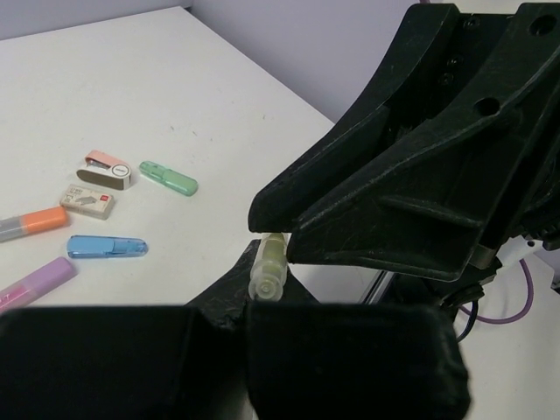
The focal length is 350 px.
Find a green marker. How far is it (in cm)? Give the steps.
Position in the image: (170, 178)
Edge pixels: (140, 164), (196, 191)
Apparent span = sqrt((196 - 140)^2 + (191 - 164)^2) = 62 px
Actual span: about 8.8 cm
Distance from the camera = focal length * actual span / apparent span = 350 * 8.8 / 62 = 49.7 cm
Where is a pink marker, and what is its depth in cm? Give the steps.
Position in the image: (36, 284)
Edge pixels: (28, 274), (40, 296)
Apparent span = sqrt((40 - 28)^2 + (296 - 274)^2) = 25 px
Actual span: about 2.6 cm
Distance from the camera = focal length * actual span / apparent span = 350 * 2.6 / 25 = 36.4 cm
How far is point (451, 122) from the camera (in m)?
0.111
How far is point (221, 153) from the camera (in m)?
0.564
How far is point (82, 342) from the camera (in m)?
0.032
